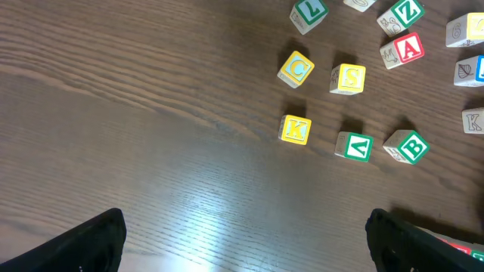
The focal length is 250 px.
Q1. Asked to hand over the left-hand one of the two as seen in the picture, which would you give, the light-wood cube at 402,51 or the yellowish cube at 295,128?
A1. the yellowish cube

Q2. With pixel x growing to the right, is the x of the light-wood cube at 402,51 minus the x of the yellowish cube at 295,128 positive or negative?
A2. positive

